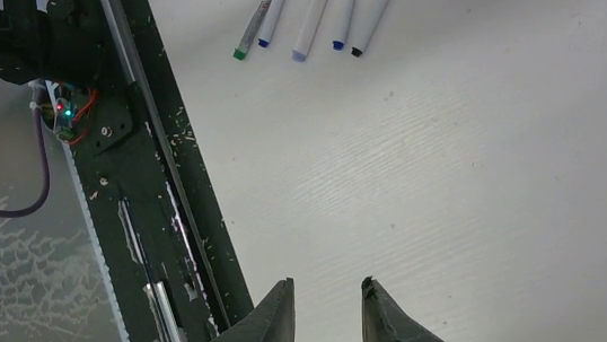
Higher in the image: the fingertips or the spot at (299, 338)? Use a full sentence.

The fingertips are higher in the image.

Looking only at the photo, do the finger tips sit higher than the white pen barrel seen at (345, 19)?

No.

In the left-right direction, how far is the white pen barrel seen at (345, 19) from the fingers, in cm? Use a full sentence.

Measured sideways from the fingers, the position of the white pen barrel seen at (345, 19) is 1.3 centimeters right.

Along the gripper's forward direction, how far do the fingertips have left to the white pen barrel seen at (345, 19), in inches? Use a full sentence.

Measured along the approach axis, the fingertips are short of the white pen barrel seen at (345, 19) by 11.1 inches.

